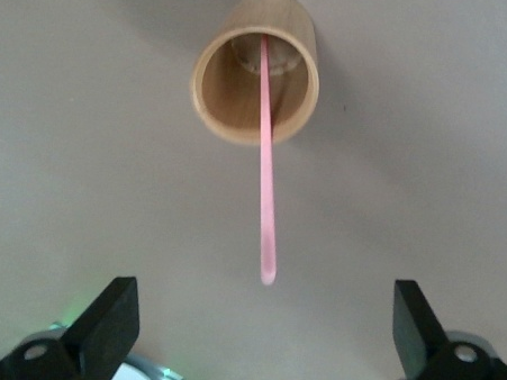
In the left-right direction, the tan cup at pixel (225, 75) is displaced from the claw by four centimetres to the left.
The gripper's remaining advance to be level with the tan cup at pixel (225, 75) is eighteen centimetres.
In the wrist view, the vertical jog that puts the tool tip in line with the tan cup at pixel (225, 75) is eight centimetres up.
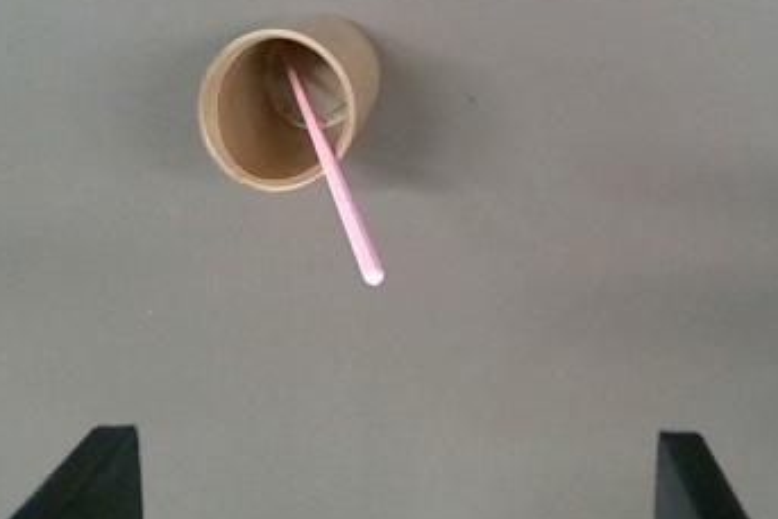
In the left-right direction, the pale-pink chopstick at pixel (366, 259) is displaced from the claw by three centimetres to the left.
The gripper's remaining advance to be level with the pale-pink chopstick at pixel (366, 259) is twenty-one centimetres.
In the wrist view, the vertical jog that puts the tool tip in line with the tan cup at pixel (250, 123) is three centimetres up.
